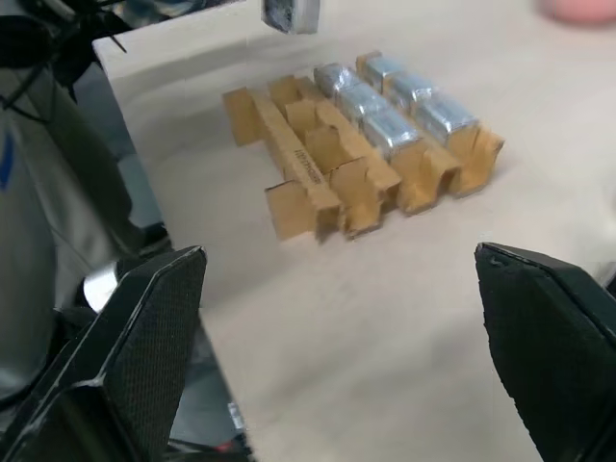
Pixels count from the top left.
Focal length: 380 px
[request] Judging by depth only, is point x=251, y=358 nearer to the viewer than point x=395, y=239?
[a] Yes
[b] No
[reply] a
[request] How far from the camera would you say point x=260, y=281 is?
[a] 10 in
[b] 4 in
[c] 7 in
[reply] a
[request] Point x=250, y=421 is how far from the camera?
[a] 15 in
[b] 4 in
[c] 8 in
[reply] c
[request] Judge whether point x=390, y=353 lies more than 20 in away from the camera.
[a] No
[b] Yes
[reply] a
